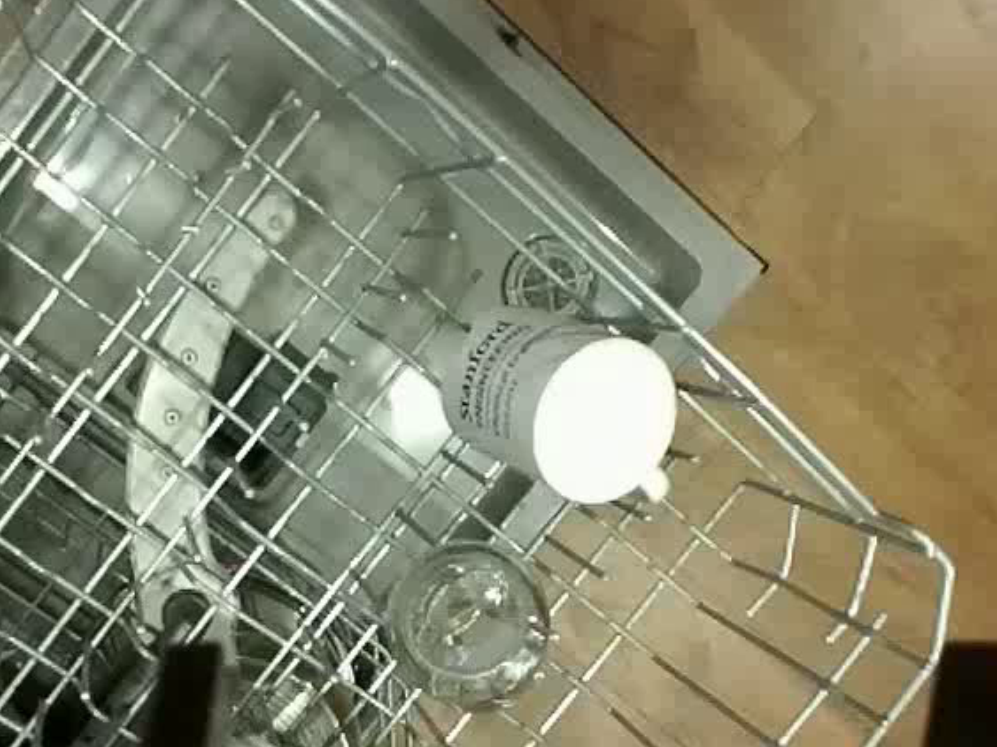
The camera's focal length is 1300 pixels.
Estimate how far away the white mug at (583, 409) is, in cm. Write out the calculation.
True span ≈ 11.9 cm
Edges: (442, 390), (676, 422)
Span in the image = √((676 - 442)² + (422 - 390)²) = 236 px
Distance = focal length · true span / span in the image = 1300 · 11.9 / 236 = 65.6 cm
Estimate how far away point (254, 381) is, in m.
0.696
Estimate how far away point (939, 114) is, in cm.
132.2
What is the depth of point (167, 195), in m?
0.786
